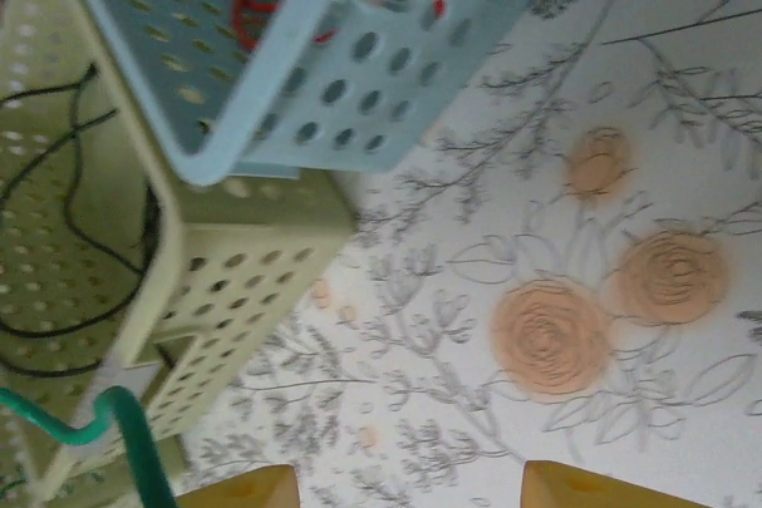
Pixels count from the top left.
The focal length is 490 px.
1. Which horizontal direction does the wallpaper @ (568, 285) take toward the pale yellow basket @ (246, 243) in this image, right or left?
left
2. Which direction on screen, down or up, brings the wallpaper @ (568, 285) to the blue plastic basket @ (347, 100)?
up
3. If the robot picked up the blue plastic basket @ (347, 100), which horizontal direction would it need to carry it to reach the wallpaper @ (568, 285)?
right
